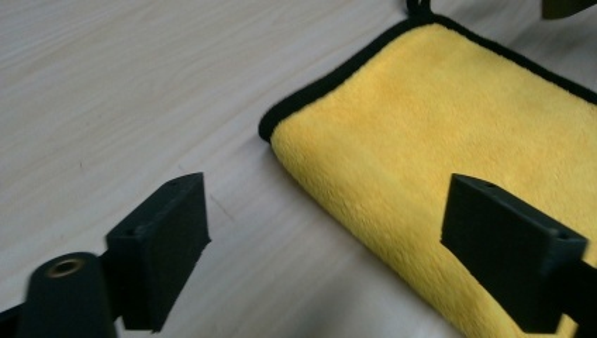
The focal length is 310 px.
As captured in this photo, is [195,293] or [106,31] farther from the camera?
[106,31]

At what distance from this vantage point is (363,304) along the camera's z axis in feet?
0.44

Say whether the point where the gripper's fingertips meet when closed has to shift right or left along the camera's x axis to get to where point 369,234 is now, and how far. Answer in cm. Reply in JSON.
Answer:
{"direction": "right", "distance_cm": 2.3}

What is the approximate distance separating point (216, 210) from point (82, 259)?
9.2 centimetres

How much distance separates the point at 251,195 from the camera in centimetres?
15.9

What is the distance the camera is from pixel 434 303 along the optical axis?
133 millimetres

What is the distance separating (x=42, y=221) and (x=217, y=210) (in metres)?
0.08

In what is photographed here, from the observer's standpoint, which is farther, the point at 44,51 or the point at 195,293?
the point at 44,51

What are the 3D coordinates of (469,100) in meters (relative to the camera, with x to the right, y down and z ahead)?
(0.111, -0.044, 0.197)

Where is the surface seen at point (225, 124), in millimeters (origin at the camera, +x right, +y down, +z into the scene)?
(-43, -27, 182)

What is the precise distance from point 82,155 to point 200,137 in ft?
0.21

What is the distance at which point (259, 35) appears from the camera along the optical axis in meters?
0.23

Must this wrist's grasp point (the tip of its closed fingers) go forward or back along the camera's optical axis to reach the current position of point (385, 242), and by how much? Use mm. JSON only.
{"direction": "forward", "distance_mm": 24}

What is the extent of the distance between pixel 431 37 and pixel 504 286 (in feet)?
0.64

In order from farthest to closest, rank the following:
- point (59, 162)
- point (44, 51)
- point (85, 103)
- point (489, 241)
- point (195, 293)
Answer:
1. point (44, 51)
2. point (85, 103)
3. point (59, 162)
4. point (195, 293)
5. point (489, 241)

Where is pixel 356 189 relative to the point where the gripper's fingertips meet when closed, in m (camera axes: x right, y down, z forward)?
(0.017, 0.002, 0.028)

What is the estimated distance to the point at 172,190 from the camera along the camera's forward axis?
8.3 cm

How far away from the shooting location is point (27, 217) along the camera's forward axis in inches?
5.81

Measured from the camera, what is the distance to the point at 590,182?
0.542 ft

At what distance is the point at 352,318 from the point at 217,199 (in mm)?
85

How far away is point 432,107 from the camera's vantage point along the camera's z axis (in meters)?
0.19

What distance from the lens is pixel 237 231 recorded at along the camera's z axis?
0.488 ft

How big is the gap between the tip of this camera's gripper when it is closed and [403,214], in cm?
4.7

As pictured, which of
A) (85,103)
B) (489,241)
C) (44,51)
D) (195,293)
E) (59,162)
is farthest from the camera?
(44,51)

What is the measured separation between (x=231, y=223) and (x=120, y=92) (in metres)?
0.12

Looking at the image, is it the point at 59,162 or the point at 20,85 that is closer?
the point at 59,162

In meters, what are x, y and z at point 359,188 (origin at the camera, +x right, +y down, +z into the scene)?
(0.028, 0.009, 0.142)
